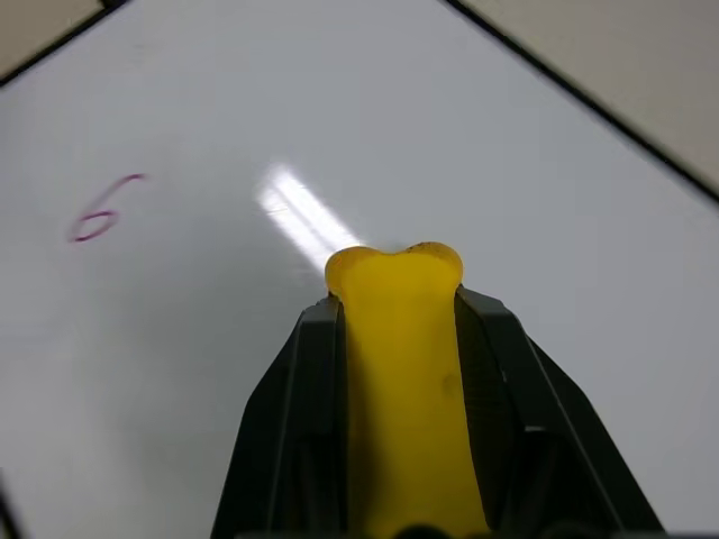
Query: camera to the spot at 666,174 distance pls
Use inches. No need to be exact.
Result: Close to 5 in.
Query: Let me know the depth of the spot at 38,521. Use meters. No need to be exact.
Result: 0.11 m or so.
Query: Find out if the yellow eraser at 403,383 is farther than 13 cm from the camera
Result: no
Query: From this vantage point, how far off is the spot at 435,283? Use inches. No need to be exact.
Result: Depth: 4 in.
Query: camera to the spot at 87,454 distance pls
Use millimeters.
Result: I'd estimate 112 mm.
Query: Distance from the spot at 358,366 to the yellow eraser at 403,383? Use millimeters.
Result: That's roughly 10 mm.
